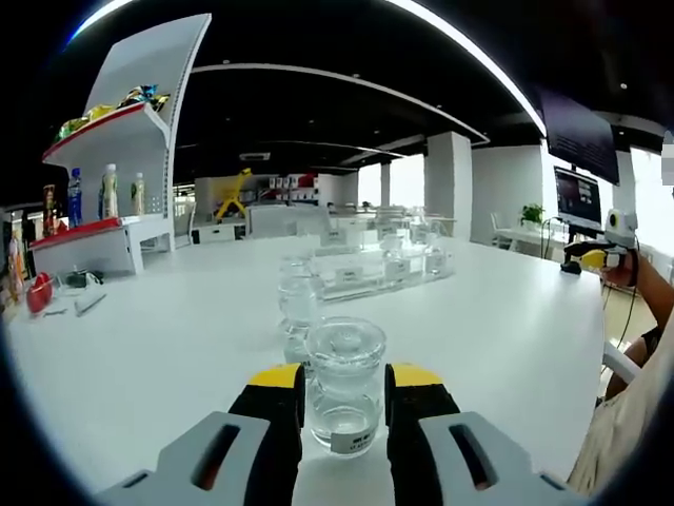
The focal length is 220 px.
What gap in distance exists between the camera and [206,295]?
35.3cm

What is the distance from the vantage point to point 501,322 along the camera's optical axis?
0.844 feet

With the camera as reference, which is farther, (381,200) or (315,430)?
(381,200)

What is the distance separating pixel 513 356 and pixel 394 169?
5889 millimetres

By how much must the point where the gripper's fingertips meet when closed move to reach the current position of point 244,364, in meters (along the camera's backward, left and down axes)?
(-0.069, 0.099, 0.060)

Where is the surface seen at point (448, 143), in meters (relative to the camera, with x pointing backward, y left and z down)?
(-3.854, -2.184, -2.364)

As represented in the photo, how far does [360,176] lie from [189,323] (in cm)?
575.6

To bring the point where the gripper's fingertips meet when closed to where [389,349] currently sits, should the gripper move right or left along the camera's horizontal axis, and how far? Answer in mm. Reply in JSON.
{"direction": "right", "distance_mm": 53}

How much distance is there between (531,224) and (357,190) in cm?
441.5

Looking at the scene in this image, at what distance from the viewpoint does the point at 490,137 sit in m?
3.701

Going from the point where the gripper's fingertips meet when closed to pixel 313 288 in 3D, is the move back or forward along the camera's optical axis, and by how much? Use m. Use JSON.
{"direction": "forward", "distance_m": 0.055}

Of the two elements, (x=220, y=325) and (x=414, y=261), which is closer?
(x=220, y=325)

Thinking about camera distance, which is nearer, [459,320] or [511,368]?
[511,368]

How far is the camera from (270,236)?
112.1 centimetres

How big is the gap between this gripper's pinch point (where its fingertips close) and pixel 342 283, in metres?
0.237

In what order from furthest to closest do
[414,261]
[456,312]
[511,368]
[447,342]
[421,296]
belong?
[414,261], [421,296], [456,312], [447,342], [511,368]

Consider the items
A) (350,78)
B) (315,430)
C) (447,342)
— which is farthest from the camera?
(350,78)

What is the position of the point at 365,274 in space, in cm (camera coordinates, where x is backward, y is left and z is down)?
(-38.2, -3.8, 3.1)

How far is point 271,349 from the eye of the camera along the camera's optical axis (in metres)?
0.224

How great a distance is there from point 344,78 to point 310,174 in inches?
132.59

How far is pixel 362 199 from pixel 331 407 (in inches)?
225.45

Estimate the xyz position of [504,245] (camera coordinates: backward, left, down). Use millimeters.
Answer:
(-2133, -1914, -139)

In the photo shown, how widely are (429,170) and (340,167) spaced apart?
2.331m

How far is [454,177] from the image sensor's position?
12.773ft

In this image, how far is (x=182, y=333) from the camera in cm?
22.7

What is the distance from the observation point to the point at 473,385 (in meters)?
0.156

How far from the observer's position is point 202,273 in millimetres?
484
